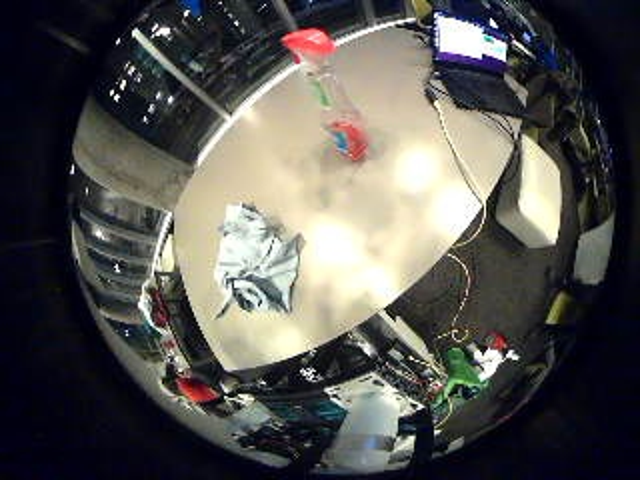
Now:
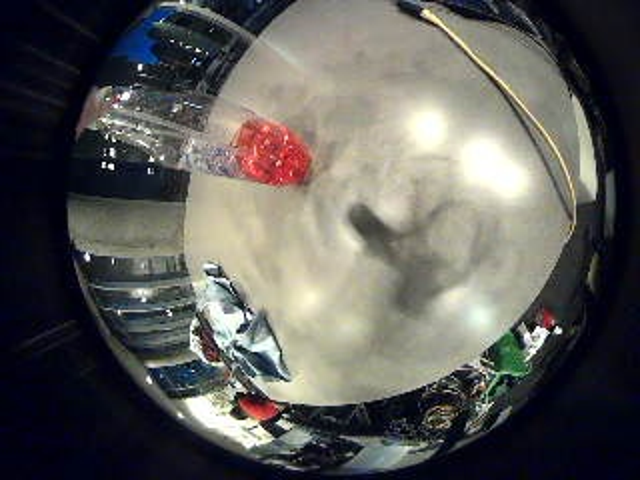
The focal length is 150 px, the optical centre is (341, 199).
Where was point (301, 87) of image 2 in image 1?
[362, 118]
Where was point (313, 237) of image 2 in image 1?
[357, 186]
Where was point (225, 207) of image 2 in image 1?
[280, 164]
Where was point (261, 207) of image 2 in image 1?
[323, 169]
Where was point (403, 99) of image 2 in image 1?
[408, 143]
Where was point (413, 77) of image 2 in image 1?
[415, 135]
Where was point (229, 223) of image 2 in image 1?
[282, 175]
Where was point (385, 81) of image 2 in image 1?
[403, 133]
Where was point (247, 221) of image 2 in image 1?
[306, 175]
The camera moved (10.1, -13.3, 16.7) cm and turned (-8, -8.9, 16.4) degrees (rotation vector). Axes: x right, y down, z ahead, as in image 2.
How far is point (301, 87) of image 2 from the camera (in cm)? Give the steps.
In image 1: (362, 118)
Lens distortion: too large to triangulate
Depth by eye ≈ 18.6 cm
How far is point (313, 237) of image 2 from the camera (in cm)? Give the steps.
In image 1: (357, 186)
Lens distortion: small
Without the rotation = (357, 186) rotated by (8, 8.9, -16.4) degrees = (374, 156)
Disparity in y = 156 − 237 = -81 px
Pixels from centre = 156 − 199 = -43 px
Depth = (focal length × move down − pixels from centre × move ahead) / disparity = (150 × (-13.3) − (-43) × 16.7) / (-81) = (-1995 − (-718.1)) / (-81) = -1276.9 / (-81) = 15.8 cm
